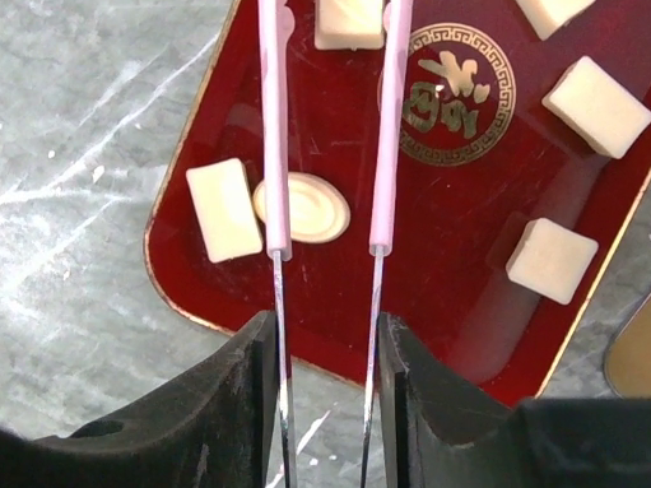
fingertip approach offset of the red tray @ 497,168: 9.0 cm
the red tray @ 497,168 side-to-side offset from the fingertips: Right: 6.5 cm
